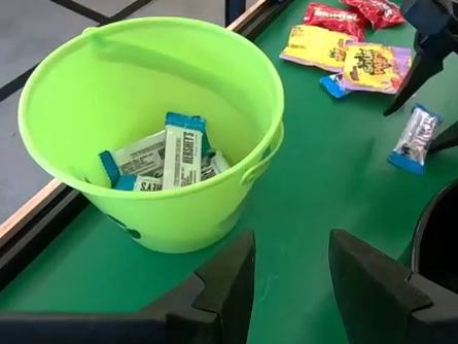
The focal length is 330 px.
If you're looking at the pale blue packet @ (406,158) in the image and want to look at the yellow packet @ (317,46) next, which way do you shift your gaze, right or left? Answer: Left
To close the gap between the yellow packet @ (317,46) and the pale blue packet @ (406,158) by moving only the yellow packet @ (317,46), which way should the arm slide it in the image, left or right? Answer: Right
